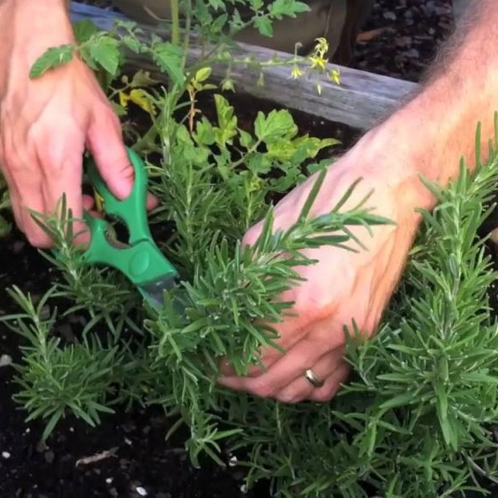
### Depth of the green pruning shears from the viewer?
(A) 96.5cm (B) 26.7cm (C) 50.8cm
(A)

